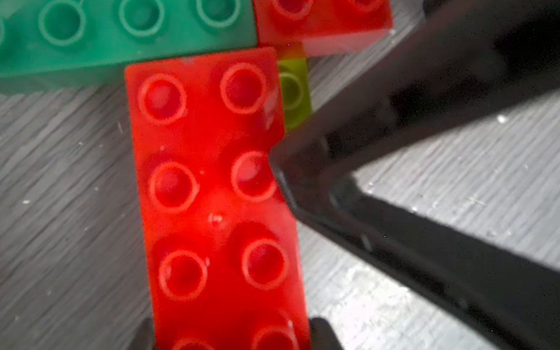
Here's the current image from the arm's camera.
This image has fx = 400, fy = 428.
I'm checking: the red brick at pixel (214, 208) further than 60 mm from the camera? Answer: yes
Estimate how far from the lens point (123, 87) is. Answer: approx. 114 mm
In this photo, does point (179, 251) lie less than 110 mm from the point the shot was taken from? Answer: yes
